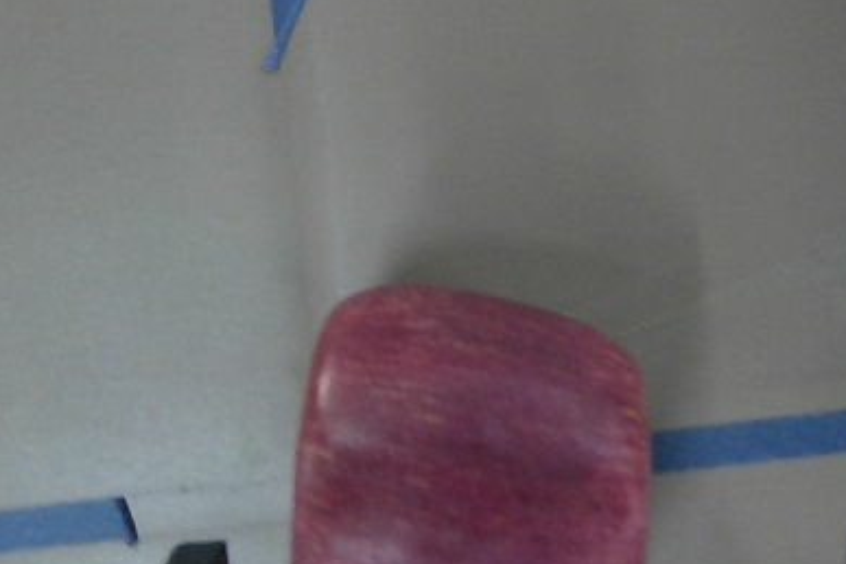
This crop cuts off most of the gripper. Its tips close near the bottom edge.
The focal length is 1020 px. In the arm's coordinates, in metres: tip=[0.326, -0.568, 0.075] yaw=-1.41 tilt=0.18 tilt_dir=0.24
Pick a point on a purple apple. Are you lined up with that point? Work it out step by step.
Purple apple: at (468, 532)
Going straight down, the gripper lands at: (524, 518)
Error right in the image ≈ -0.010 m
Error up in the image ≈ -0.001 m
Image right, in the arm's axes = (cos(yaw), sin(yaw)) = (cos(-1.41), sin(-1.41)) = (0.160, -0.987)
Image up, in the arm's axes = (-sin(yaw), cos(yaw)) = (0.987, 0.160)
Move = error right * image right + error up * image up = -0.010 * (0.160, -0.987) + (-0.001) * (0.987, 0.160) = (-0.003, 0.010) m
Target = tip + move = (0.326, -0.568) + (-0.003, 0.010) = (0.323, -0.558) m
Length of the move = sqrt((-0.003)^2 + 0.010^2) = 0.010 m
Lined up (within 0.02 m)? 0.010 < 0.02, so yes
